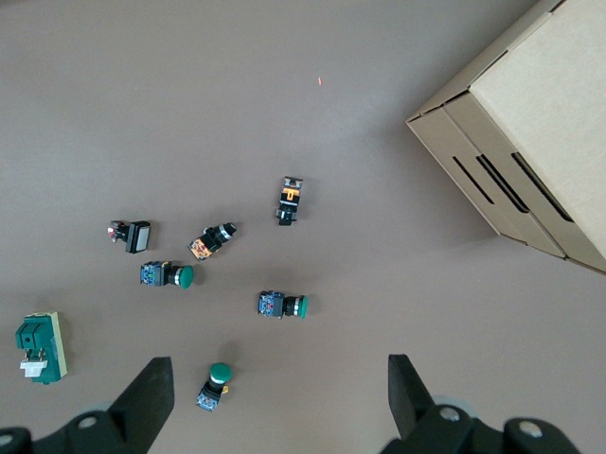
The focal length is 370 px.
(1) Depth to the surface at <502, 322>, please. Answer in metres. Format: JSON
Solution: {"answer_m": 0.616}
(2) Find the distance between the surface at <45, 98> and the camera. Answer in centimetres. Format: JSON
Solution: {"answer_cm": 58.1}
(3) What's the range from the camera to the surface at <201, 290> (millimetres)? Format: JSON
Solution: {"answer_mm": 626}
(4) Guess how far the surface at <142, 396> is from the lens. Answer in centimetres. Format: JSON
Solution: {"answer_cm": 12.0}
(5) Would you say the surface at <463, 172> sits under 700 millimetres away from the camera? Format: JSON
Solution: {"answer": true}
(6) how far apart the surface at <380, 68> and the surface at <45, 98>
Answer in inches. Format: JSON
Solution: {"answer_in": 20.9}
